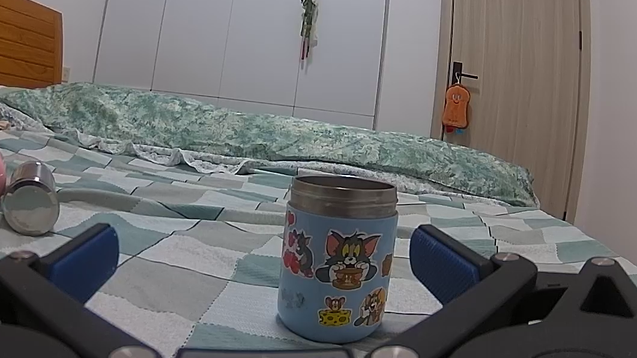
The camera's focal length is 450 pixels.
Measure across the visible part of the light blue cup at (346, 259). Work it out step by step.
True span ≈ 7.8 cm
Edge pixels: (282, 253), (392, 264)
Span in pixels = √((392 − 282)² + (264 − 253)²) = 111 px
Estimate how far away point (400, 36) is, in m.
2.30
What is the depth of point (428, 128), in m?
2.24
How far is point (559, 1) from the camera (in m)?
2.10
